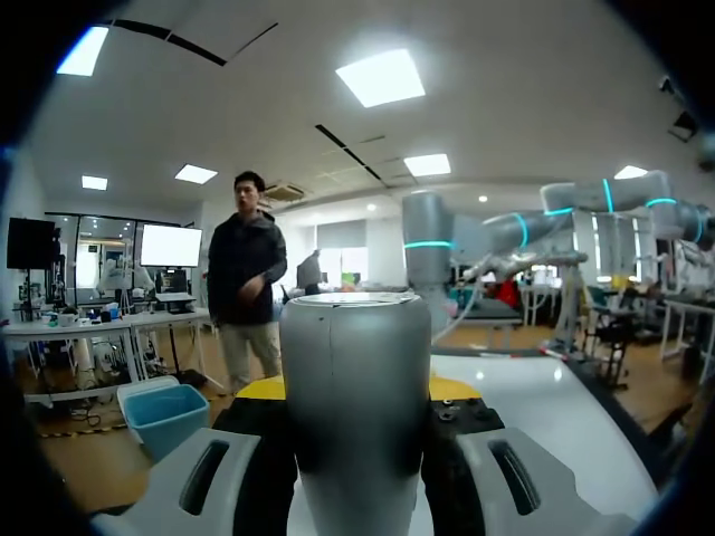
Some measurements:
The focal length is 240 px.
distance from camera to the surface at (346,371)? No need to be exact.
The surface at (346,371) is at a depth of 6 cm.
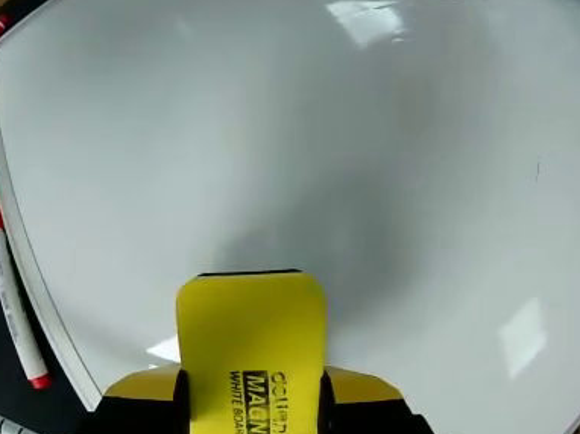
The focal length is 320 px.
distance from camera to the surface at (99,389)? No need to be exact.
The surface at (99,389) is at a depth of 14 cm.
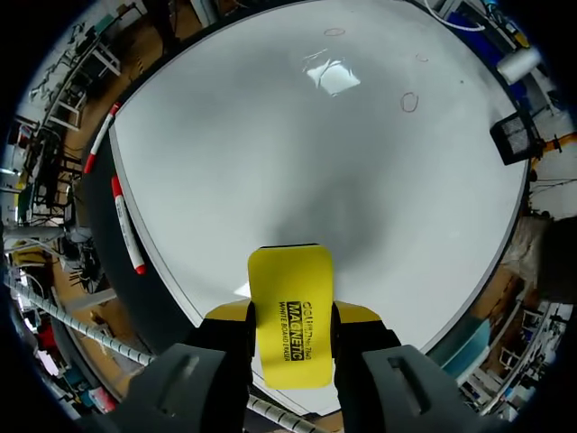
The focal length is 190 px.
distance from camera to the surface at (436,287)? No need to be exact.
The surface at (436,287) is at a depth of 16 cm.
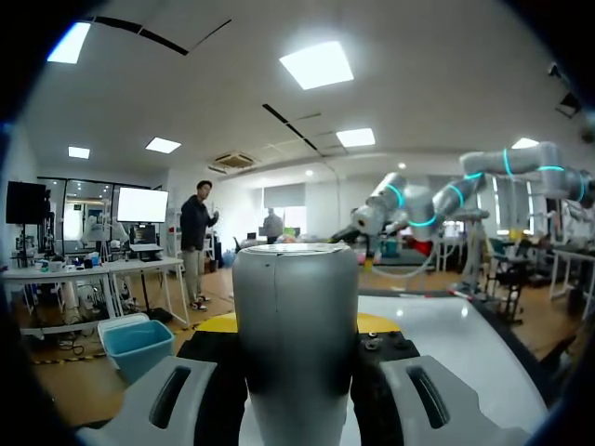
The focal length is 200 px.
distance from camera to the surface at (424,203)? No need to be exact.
The surface at (424,203) is at a depth of 52 cm.
